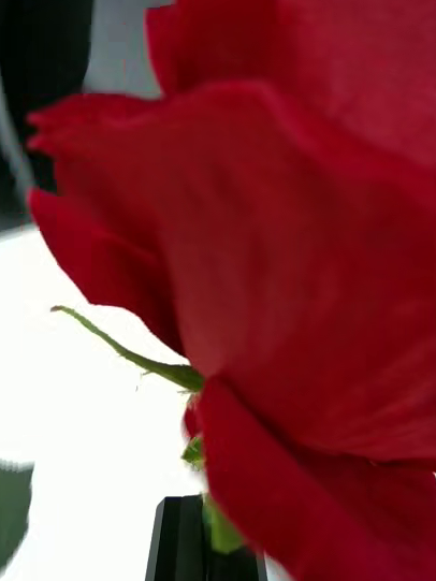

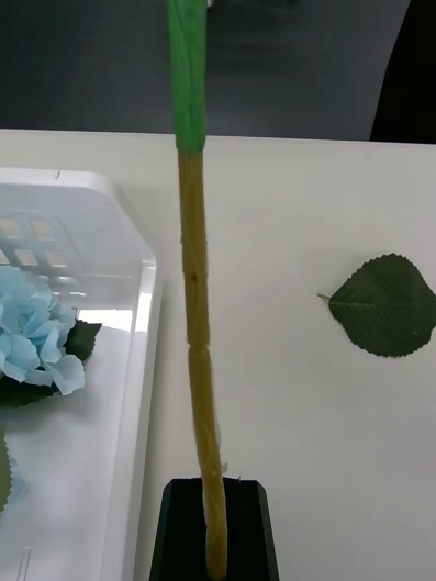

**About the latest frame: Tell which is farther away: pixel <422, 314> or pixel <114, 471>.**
pixel <422, 314>

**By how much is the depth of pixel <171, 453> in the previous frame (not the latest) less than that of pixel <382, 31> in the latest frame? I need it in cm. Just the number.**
138.2

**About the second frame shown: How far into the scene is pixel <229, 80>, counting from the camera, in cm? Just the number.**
159.0

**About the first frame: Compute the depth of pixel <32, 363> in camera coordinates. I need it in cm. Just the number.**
35.9

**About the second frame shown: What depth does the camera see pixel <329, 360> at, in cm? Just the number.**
37.3

